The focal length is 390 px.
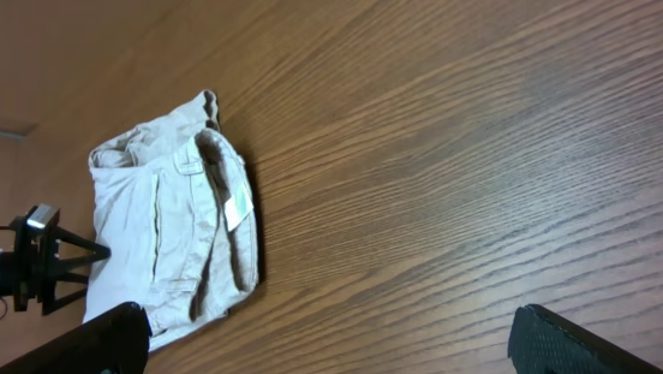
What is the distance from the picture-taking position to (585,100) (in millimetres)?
288

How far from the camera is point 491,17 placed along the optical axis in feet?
1.129

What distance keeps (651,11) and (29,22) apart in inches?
33.40

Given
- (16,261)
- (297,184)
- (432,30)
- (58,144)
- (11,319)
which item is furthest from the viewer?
(58,144)

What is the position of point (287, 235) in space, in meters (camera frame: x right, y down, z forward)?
(-0.047, 0.051, 0.417)

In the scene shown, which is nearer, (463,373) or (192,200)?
(463,373)

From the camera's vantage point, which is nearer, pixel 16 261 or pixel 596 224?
pixel 596 224

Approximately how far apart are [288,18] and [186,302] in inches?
14.45

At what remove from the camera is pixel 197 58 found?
0.595 m

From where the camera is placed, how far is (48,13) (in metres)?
0.643

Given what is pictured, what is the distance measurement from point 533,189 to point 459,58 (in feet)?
0.451

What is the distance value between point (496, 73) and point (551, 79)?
4.3 centimetres

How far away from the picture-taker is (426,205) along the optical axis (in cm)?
33.8

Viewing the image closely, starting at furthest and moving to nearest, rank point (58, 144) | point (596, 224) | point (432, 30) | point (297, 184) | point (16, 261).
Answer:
point (58, 144) > point (16, 261) > point (297, 184) > point (432, 30) > point (596, 224)

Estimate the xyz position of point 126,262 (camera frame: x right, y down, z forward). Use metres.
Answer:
(-0.277, 0.102, 0.524)

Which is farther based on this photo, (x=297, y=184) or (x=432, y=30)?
(x=297, y=184)

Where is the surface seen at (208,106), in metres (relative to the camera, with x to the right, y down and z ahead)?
(-0.170, -0.111, 0.536)

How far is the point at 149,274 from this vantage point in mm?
492

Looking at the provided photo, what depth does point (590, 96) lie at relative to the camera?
0.286 m

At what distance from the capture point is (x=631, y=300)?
24.8 centimetres

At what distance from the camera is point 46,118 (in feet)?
2.955

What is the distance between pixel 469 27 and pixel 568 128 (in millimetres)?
132

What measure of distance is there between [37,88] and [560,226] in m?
0.967
